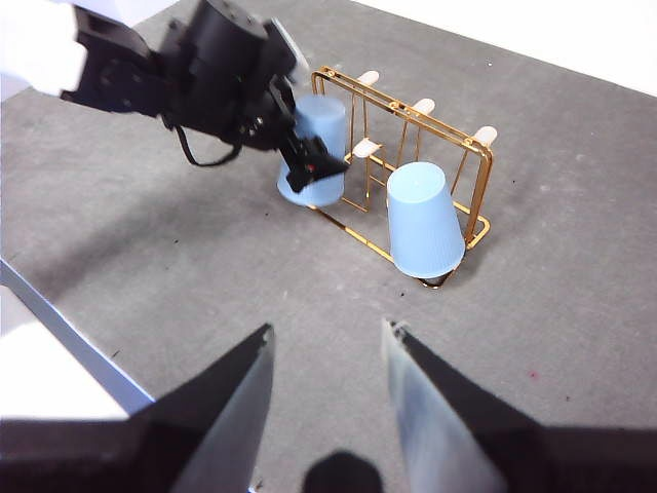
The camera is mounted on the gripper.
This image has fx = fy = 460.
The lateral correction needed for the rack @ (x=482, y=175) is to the right.
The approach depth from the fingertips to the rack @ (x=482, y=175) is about 33.3 centimeters.
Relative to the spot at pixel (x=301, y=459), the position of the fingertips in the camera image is higher.
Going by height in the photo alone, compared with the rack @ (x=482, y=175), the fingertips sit lower.
